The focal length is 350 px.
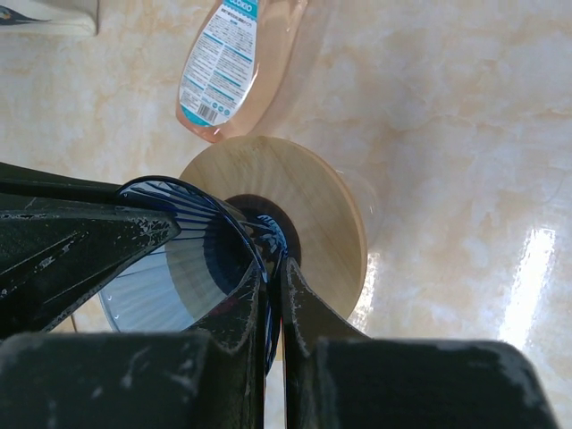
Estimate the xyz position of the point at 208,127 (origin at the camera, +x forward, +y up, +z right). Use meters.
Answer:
(0.301, 0.077, -0.066)

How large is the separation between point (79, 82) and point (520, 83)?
0.477 m

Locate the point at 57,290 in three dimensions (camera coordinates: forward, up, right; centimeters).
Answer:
(14.2, -3.0, -9.3)

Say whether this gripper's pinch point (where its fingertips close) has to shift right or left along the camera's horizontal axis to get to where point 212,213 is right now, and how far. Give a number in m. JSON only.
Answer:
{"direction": "left", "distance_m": 0.033}

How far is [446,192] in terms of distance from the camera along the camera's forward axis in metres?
0.270

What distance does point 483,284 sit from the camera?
26.7 cm

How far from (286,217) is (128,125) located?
325mm

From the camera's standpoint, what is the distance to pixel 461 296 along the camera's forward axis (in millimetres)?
275

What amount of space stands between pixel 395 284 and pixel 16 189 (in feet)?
0.869

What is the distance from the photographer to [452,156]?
0.265 metres

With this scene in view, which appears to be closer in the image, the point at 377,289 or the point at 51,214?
the point at 51,214

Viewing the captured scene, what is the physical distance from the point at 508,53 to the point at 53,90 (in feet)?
1.717

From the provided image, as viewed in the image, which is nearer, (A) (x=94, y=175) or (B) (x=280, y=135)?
(B) (x=280, y=135)

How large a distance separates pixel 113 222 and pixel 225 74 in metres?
0.188

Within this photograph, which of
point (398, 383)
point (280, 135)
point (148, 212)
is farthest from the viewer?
point (280, 135)

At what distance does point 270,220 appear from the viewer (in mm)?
174

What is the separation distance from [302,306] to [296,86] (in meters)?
0.262

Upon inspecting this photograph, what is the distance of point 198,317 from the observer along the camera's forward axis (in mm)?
178

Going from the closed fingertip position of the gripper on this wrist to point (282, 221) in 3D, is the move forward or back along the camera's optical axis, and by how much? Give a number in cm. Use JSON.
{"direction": "forward", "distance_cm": 2.2}

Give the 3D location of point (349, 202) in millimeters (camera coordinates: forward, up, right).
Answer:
(159, 7, 29)

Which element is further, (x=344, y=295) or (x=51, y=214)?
(x=344, y=295)

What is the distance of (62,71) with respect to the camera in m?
0.454

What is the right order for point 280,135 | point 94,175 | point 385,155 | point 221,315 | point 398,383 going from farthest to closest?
point 94,175, point 280,135, point 385,155, point 221,315, point 398,383

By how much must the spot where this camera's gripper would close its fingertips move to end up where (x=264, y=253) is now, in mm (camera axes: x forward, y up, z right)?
(-6, 6, -5)

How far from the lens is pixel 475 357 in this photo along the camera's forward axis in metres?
0.033

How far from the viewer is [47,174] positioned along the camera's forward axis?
5.76 inches

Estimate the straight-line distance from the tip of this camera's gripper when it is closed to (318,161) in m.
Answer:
0.052
